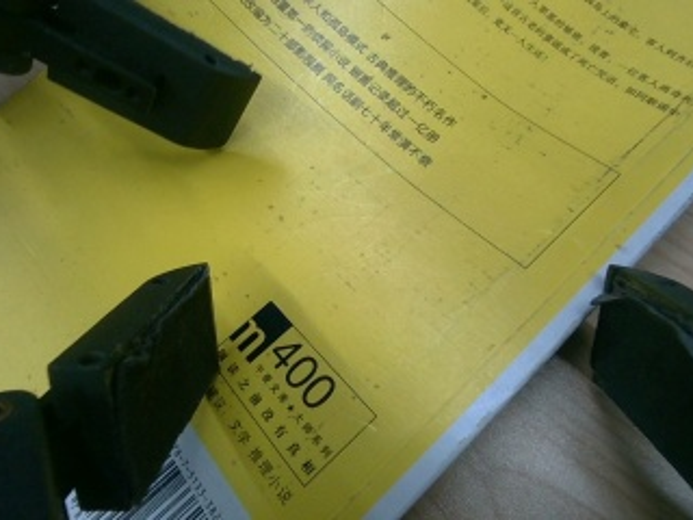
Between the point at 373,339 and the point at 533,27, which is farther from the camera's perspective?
the point at 533,27

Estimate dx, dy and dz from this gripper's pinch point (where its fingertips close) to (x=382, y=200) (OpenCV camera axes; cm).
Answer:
(-0.5, -1.9, -1.0)

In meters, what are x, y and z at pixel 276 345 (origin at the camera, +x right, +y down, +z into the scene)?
(-0.014, 0.017, 0.093)

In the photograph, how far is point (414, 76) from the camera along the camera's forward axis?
11.5cm

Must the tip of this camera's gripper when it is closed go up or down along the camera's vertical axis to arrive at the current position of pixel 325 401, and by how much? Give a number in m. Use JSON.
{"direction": "down", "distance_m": 0.020}

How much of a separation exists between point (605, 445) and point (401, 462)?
4.6cm

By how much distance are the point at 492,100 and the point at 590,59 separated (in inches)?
1.01

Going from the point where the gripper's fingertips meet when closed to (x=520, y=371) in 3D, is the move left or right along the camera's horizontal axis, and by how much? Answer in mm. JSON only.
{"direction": "right", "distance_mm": 19}

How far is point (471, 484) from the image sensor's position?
9.6 centimetres

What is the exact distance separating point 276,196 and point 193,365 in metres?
0.043

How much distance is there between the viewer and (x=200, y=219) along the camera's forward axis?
0.109m

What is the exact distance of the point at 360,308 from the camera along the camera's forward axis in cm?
9.3

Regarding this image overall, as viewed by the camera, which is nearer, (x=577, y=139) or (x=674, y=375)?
(x=674, y=375)

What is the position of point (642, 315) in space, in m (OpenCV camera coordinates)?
(0.046, 0.009, 0.071)

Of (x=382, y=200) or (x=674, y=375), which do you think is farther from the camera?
(x=382, y=200)

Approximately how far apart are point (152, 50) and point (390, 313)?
7.3 cm

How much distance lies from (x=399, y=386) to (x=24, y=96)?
14.9 cm

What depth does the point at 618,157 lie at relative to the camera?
0.096 meters

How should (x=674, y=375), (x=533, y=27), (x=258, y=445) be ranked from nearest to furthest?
(x=674, y=375) → (x=258, y=445) → (x=533, y=27)

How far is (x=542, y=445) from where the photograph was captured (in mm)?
97

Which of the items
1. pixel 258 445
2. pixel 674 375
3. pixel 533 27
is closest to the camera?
pixel 674 375

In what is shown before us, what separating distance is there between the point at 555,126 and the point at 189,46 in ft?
0.263

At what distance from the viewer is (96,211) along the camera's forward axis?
11.7cm

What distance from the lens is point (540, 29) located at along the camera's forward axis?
117 mm

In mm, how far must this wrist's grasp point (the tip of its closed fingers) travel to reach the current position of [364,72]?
54

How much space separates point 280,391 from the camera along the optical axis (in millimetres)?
89

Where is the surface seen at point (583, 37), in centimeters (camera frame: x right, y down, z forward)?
(5.8, -5.4, 11.2)
